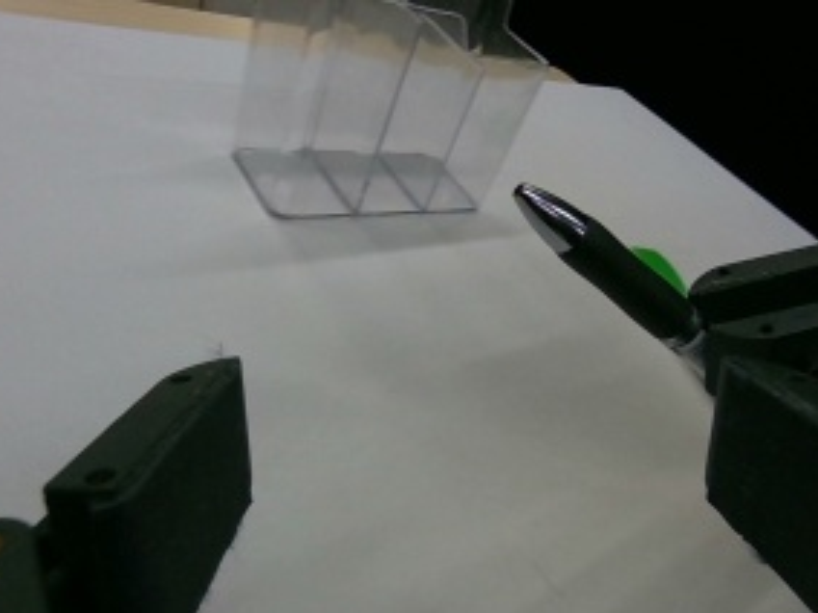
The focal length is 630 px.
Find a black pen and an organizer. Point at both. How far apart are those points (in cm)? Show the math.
Black pen: pixel (567, 229), depth ≈ 13.3 cm
Organizer: pixel (391, 85), depth ≈ 26.0 cm
Difference across the image ≈ 9.5 cm
Depth difference = 26.0 - 13.3 = 12.7 cm
Total distance = √(difference across the image² + depth difference²) = √(9.5² + 12.7²) = 15.9 cm
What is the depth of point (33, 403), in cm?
18.0
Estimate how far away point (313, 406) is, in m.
0.216
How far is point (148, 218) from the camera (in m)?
0.254
